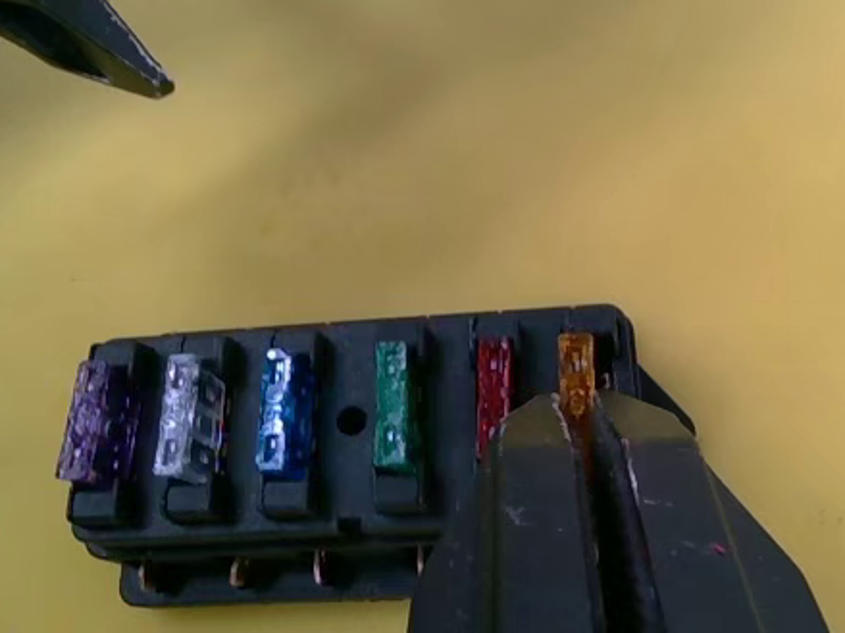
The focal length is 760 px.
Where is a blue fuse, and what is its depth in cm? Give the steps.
Pixel: (285, 428)
Opposite edges: (284, 351), (284, 478)
Apparent span = 478 − 351 = 127 px
Actual span ≈ 2.2 cm
Depth = focal length × actual span ÷ apparent span = 760 × 2.2 ÷ 127 = 13.2 cm
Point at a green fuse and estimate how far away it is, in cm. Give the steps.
Pixel: (397, 437)
Opposite edges: (396, 341), (396, 472)
Apparent span = 472 − 341 = 131 px
Actual span ≈ 2.2 cm
Depth = focal length × actual span ÷ apparent span = 760 × 2.2 ÷ 131 = 12.8 cm
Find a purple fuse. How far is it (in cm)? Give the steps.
Pixel: (102, 424)
Opposite edges: (90, 483), (113, 368)
Apparent span = √((113 − 90)² + (483 − 368)²) = 117 px
Actual span ≈ 2.0 cm
Depth = focal length × actual span ÷ apparent span = 760 × 2.0 ÷ 117 = 13.0 cm
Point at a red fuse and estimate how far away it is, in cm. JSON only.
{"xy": [495, 356], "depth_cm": 13.0}
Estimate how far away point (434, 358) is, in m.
0.135
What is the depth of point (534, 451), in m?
0.075
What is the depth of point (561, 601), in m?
0.060
